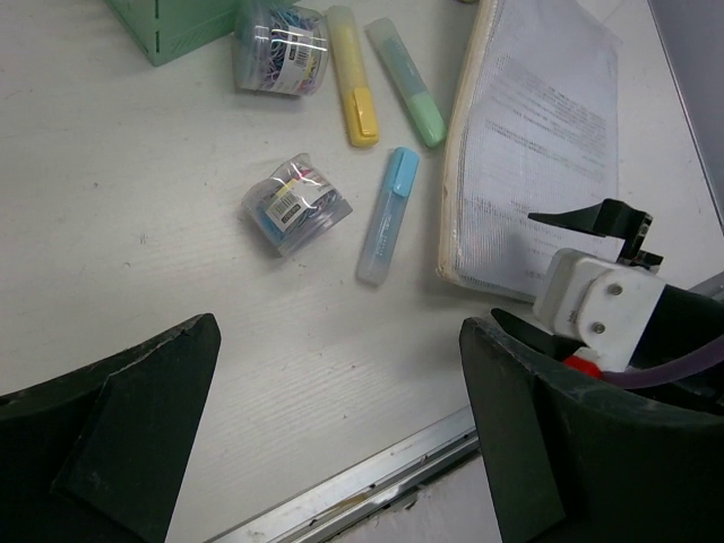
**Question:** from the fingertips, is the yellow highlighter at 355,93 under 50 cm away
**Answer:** Yes.

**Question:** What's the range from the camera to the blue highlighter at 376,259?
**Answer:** 35.3 cm.

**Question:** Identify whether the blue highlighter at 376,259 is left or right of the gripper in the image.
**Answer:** Right.

